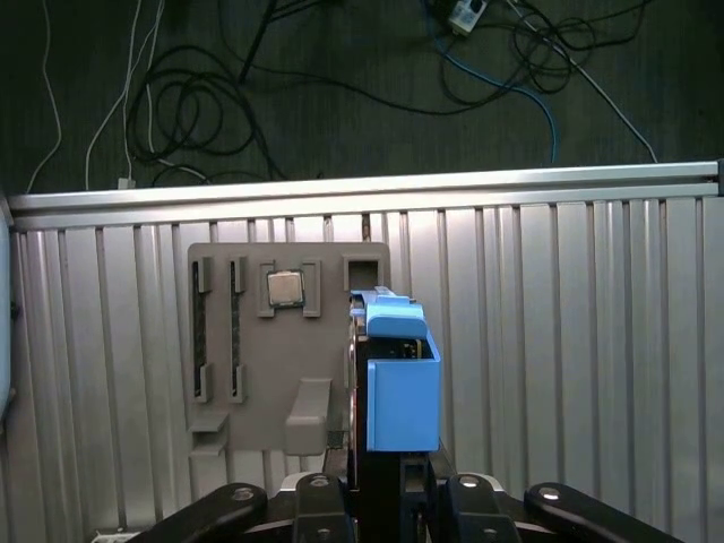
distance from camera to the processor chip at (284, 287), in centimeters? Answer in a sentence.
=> The estimated depth of the processor chip at (284, 287) from the camera is 45.1 cm.
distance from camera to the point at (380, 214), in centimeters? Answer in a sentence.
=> The estimated depth of the point at (380, 214) from the camera is 47.1 cm.
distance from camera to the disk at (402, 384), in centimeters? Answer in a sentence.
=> The estimated depth of the disk at (402, 384) from the camera is 11.5 cm.
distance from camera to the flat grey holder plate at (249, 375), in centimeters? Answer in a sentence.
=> The estimated depth of the flat grey holder plate at (249, 375) from the camera is 46.5 cm.
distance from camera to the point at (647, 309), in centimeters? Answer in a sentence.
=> The estimated depth of the point at (647, 309) from the camera is 48.0 cm.
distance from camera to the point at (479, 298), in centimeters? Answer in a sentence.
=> The estimated depth of the point at (479, 298) from the camera is 47.6 cm.
